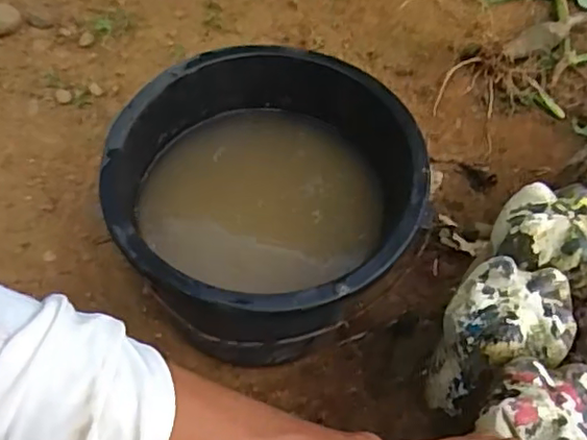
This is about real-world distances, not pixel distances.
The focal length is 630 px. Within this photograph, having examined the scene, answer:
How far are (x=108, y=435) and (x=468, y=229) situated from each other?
572mm

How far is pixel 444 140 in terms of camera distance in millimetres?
880

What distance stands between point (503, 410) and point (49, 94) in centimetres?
71.6

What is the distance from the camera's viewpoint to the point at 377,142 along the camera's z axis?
599 millimetres

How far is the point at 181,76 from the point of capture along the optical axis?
583mm

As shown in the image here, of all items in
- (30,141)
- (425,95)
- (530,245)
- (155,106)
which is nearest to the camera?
(530,245)

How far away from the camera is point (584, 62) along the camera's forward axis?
3.156 ft

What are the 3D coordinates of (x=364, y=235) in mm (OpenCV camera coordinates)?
(71, 16, 652)

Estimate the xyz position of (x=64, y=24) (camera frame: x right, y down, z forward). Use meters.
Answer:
(-0.356, -0.301, 0.971)

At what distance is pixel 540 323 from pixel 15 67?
2.539ft

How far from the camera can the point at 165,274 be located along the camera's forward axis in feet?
1.518

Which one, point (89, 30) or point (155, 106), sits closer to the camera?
point (155, 106)

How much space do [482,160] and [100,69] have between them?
55.3 centimetres

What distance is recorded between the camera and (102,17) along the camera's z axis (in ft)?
3.224

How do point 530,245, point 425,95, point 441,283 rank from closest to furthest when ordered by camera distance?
point 530,245 → point 441,283 → point 425,95

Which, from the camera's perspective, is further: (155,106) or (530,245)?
(155,106)

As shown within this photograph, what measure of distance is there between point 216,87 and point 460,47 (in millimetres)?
458

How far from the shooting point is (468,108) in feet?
2.979

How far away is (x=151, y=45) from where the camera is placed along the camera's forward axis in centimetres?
96.0

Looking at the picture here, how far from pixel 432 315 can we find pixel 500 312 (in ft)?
0.690

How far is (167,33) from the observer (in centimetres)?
97.3

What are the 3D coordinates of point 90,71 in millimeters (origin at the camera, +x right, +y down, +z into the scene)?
(-296, -215, 910)

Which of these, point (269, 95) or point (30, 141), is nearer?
point (269, 95)
